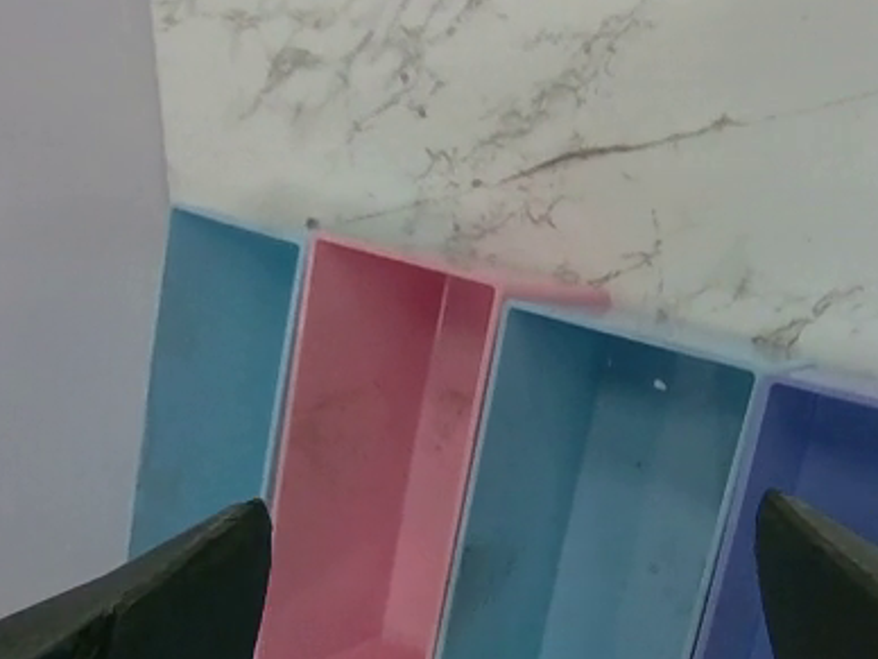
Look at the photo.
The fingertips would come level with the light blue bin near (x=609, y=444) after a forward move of 10.5 centimetres.
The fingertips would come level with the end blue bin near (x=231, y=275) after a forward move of 17.6 centimetres.
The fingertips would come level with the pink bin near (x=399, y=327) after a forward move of 14.8 centimetres.
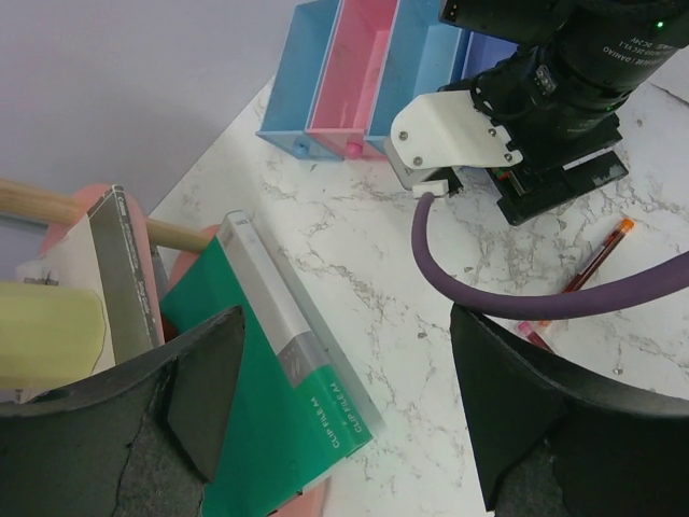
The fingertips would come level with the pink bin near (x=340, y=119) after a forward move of 35.0 centimetres.
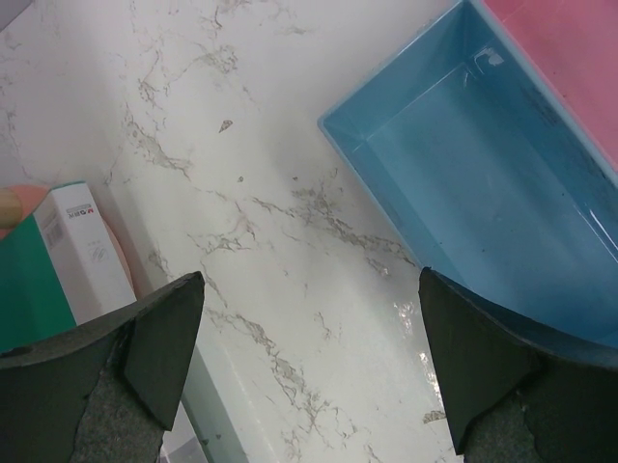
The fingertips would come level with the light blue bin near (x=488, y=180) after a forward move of 7.2 centimetres.
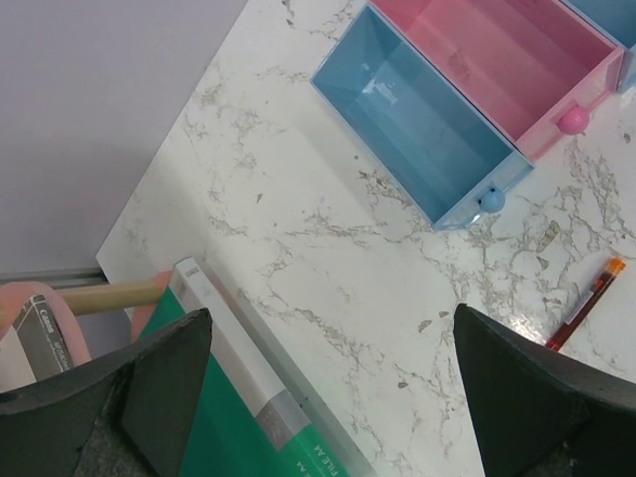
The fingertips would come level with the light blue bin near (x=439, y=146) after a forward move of 22.8 centimetres.
